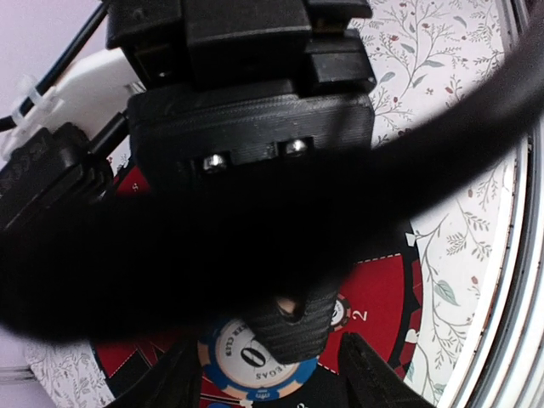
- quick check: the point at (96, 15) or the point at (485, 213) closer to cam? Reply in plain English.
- The nearer one is the point at (96, 15).
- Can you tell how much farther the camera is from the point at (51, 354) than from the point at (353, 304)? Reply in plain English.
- About 13.5cm further away.
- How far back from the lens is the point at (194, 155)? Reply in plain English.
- Roughly 7.0cm.
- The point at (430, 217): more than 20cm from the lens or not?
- yes
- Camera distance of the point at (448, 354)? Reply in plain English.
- Approximately 21.4cm.
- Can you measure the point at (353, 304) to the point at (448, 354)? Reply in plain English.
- Around 11.1cm, point to point.
